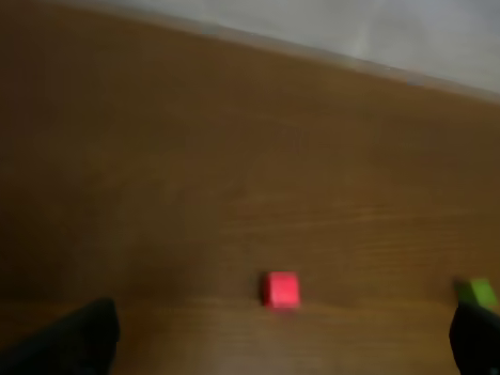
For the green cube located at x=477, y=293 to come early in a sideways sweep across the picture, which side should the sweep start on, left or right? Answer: Right
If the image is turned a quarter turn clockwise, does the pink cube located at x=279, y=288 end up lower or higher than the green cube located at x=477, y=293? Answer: Higher
